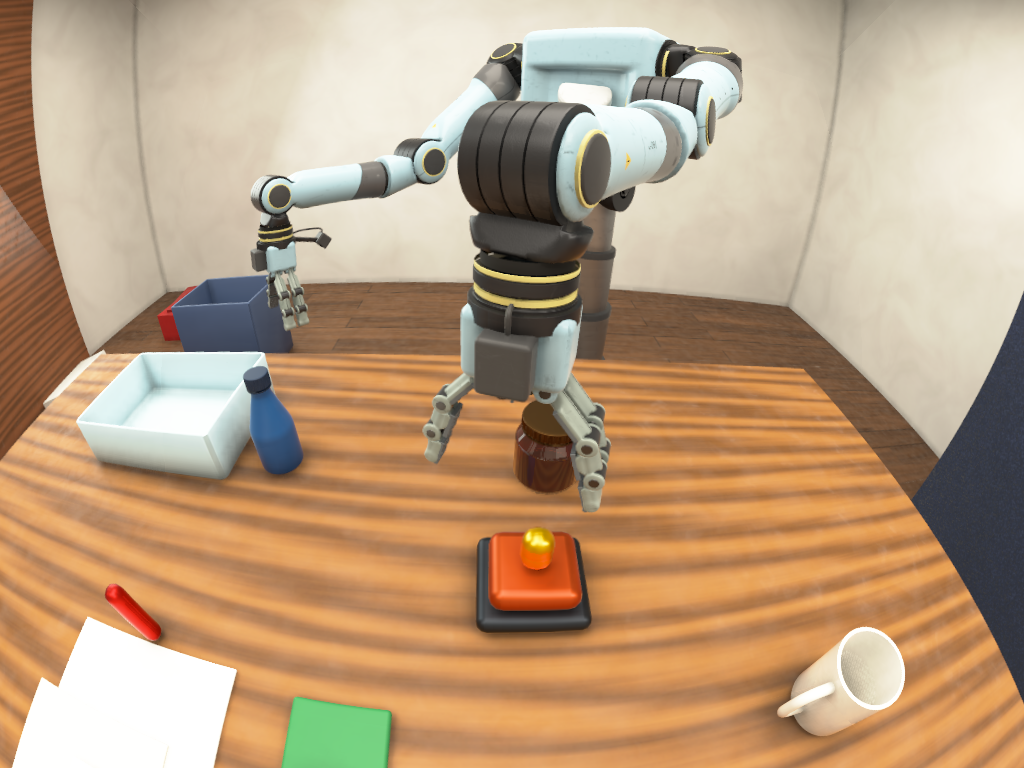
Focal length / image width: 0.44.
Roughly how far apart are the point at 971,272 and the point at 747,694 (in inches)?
102.37

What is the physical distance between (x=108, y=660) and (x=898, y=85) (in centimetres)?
381.5

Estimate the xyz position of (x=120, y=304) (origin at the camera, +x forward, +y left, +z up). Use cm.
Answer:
(233.3, 285.1, 57.9)

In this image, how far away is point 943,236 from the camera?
1.560m

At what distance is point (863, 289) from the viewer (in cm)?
230.4

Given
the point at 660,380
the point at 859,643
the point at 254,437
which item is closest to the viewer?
the point at 859,643

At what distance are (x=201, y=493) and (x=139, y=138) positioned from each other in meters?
3.553

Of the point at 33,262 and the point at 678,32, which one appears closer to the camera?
the point at 33,262

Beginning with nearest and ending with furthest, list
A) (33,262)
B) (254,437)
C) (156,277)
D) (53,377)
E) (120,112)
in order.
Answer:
(254,437) < (33,262) < (53,377) < (120,112) < (156,277)

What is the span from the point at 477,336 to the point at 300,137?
2998mm

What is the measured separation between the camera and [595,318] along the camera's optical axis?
1007 mm

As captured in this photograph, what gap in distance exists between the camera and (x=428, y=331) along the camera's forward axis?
2422 mm

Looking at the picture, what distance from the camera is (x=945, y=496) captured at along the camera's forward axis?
3.106 feet

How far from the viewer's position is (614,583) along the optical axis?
1.392 ft

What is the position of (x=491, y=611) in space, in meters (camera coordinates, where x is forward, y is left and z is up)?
(0.372, 0.019, -0.208)

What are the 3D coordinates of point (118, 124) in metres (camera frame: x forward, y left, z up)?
(1.895, 2.796, 1.844)

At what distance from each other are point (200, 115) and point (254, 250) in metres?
2.831

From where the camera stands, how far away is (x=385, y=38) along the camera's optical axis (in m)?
2.077

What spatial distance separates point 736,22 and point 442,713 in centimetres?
350.2

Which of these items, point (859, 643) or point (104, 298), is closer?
point (859, 643)

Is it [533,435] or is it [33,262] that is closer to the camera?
[533,435]

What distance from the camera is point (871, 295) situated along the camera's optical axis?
2.231 meters

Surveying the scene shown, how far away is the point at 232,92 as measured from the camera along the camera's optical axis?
6.995 ft
